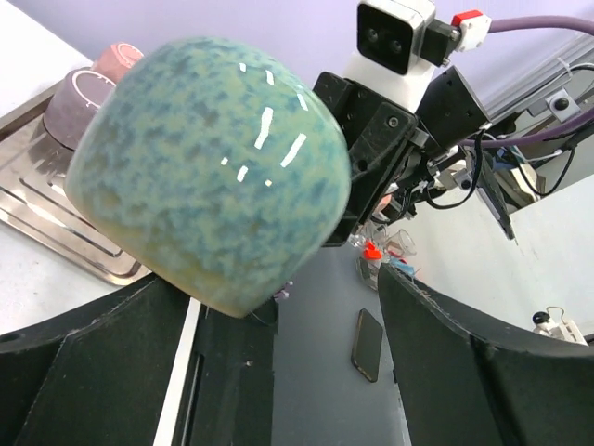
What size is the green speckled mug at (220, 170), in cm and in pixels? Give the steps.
Physical size ≈ 8.1 cm
Edge pixels: (114, 90), (319, 246)
Size in the image = √((319 - 114)² + (246 - 90)²) = 258 px
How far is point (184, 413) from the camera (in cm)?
46.4
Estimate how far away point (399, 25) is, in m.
0.21
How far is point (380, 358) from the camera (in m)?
0.83
